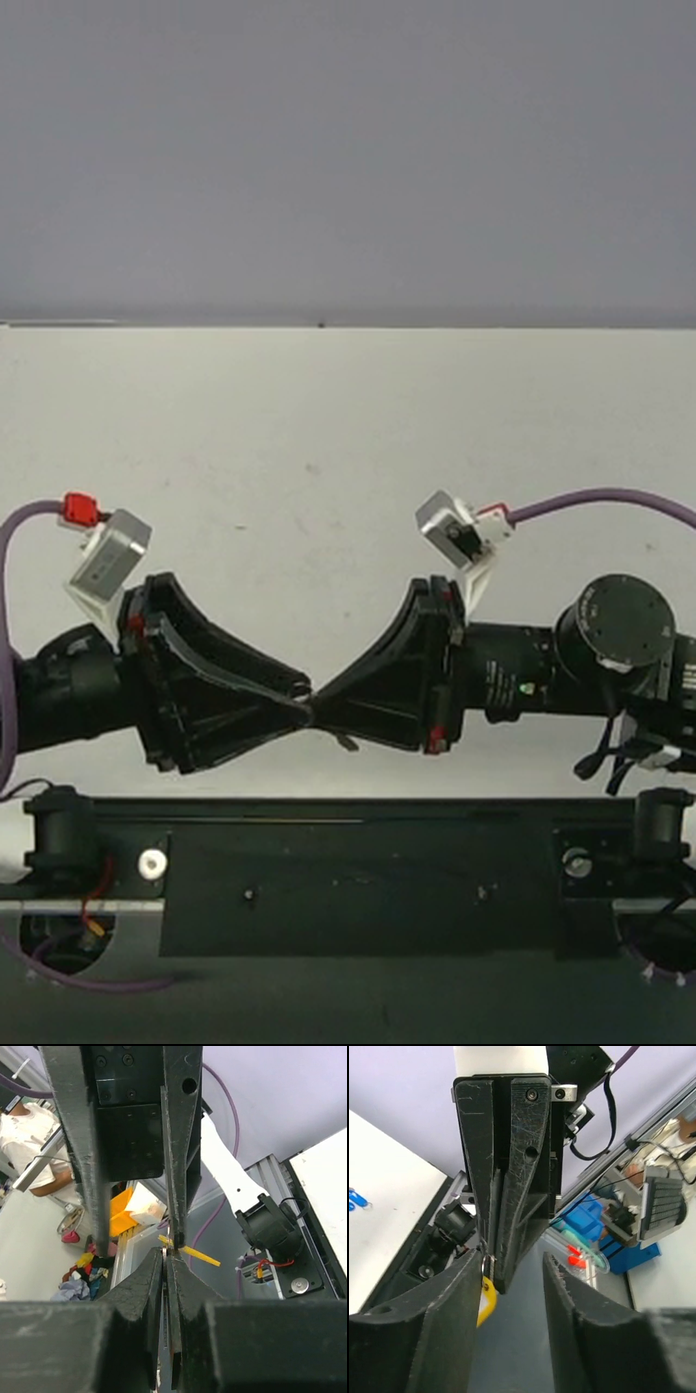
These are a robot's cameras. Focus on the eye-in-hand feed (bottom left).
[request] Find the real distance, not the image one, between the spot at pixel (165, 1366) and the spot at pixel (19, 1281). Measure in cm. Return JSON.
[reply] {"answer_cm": 198.8}
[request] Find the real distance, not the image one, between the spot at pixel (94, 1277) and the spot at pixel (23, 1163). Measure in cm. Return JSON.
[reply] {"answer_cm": 135.7}
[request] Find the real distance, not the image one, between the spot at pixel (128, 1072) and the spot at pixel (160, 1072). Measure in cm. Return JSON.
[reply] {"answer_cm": 1.8}
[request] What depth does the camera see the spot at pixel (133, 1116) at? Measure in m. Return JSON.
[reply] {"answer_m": 0.171}
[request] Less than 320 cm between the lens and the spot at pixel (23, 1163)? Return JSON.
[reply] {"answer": true}
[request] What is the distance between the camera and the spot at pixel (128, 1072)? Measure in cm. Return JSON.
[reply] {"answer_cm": 15.7}
